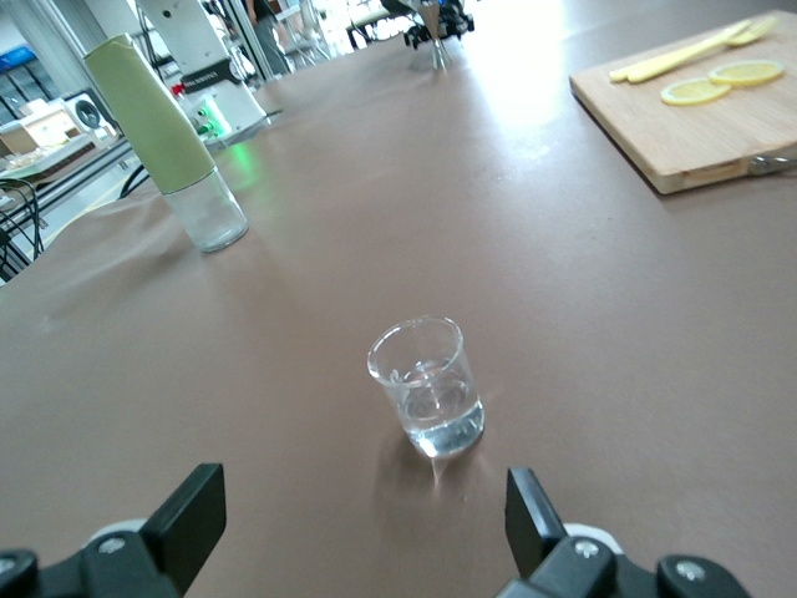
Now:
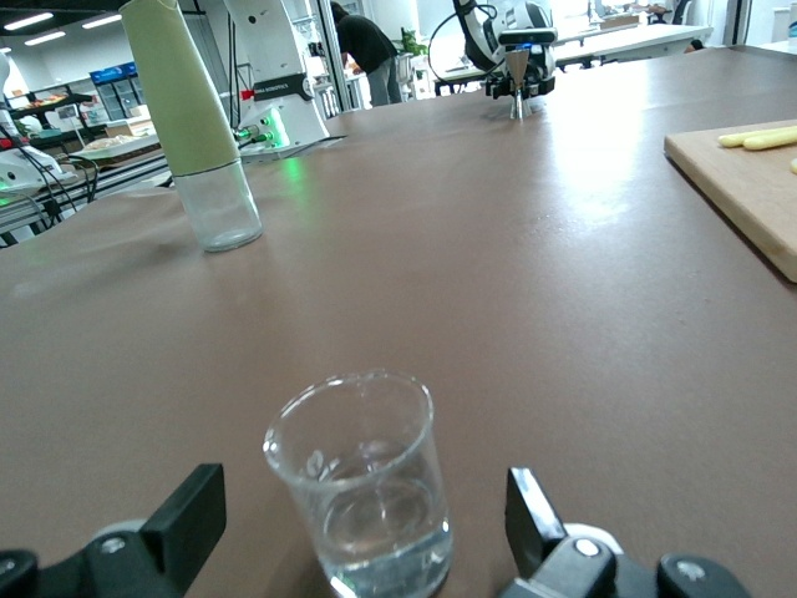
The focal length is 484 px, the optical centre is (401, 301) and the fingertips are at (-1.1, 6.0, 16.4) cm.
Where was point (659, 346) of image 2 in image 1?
[581, 258]
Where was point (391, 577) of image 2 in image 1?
[451, 439]
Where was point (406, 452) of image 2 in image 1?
[449, 363]
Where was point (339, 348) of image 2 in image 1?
[351, 315]
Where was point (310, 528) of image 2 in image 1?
[399, 412]
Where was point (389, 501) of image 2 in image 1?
[439, 394]
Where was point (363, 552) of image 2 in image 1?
[431, 420]
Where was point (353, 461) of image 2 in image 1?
[415, 373]
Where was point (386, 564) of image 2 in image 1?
[444, 430]
